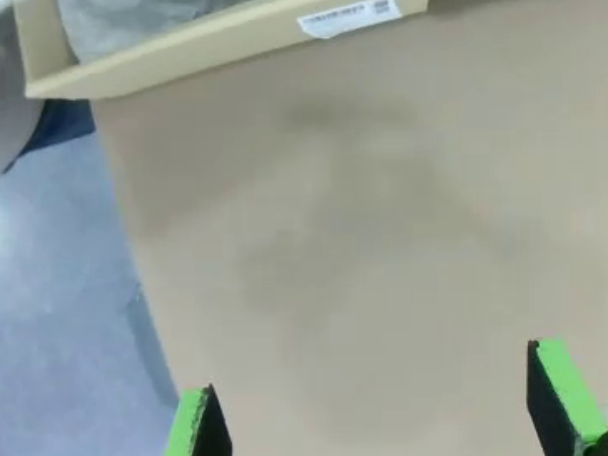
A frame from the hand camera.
less depth (the spot at (156, 301) vs the box seen at (231, 29)): The box seen at (231, 29).
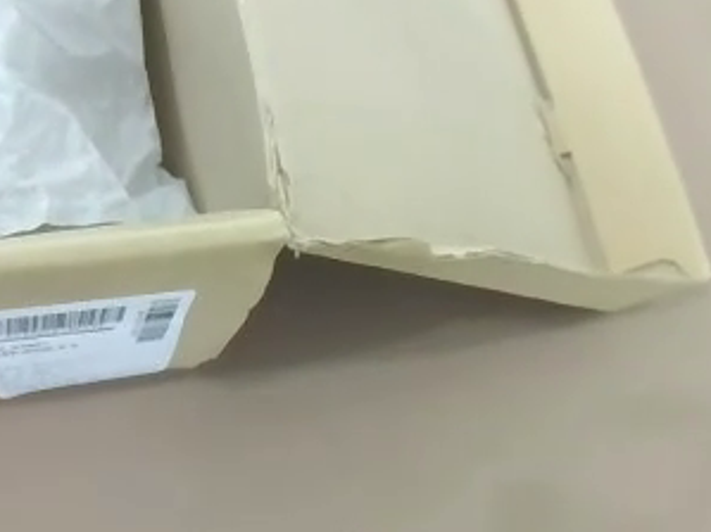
less depth (the spot at (160, 143) vs the white barcode label seen at (79, 336)): The white barcode label seen at (79, 336).
